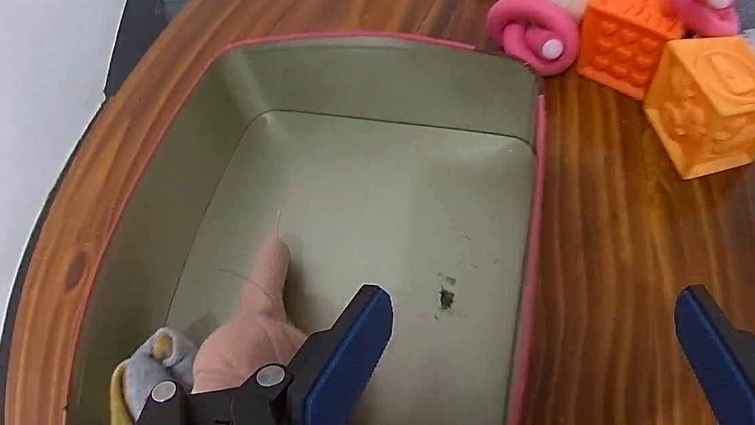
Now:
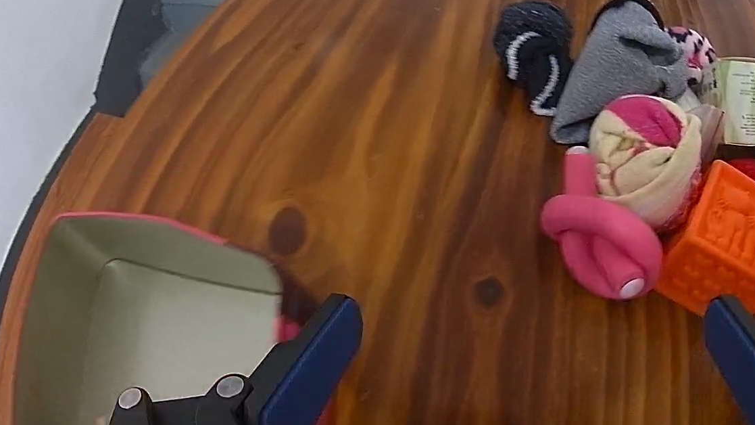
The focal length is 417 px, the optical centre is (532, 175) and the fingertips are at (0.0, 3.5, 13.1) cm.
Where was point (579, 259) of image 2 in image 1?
[515, 43]
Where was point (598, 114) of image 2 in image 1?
out of view
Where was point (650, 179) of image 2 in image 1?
out of view
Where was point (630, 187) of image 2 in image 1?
out of view
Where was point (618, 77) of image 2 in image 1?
out of view
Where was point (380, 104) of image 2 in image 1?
out of view
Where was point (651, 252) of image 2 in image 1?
[565, 24]
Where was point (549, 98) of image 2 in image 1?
out of view
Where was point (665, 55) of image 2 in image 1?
out of view
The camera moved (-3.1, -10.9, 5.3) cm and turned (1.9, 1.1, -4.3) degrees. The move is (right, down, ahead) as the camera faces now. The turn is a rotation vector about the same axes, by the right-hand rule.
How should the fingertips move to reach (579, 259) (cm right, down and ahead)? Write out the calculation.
Match in image 1: (515, 43)
Lens distortion: small
Without the rotation = (515, 43) rotated by (-1.9, -1.1, 4.3) degrees = (517, 57)
Disparity in y = 57 - 259 = -202 px
Pixels from centre = 57 - 175 = -118 px
Depth = (focal length * move down - pixels from centre * move ahead) / disparity = (417 * (-10.9) - (-118) * 5.3) / (-202) = (-4545.3 - (-625.4)) / (-202) = -3919.9 / (-202) = 19.4 cm
Right of the camera = (x - centre x) * depth / focal length = (579 - 532) * 19.4 / 417 = 2.2 cm
Down from the camera = (y - centre y) * depth / focal length = (259 - 175) * 19.4 / 417 = 3.9 cm
Offset = (right, down, depth) - fingertips = (2.2, 3.9, 19.4) - (0.0, 3.5, 13.1) = (2.2, 0.4, 6.3) cm
Between the fingers? no
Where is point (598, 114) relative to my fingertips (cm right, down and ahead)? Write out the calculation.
Match in image 1: out of view, so can't triangulate
Depth ≈ 23.4 cm
Right of the camera = (x - centre x) * depth / focal length = (598 - 532) * 23.4 / 417 = 3.7 cm
Down from the camera = (y - centre y) * depth / focal length = (114 - 175) * 23.4 / 417 = -3.4 cm
Offset = (right, down, depth) - fingertips = (3.7, -3.4, 23.4) - (0.0, 3.5, 13.1) = (3.7, -6.9, 10.3) cm
Between the fingers? no
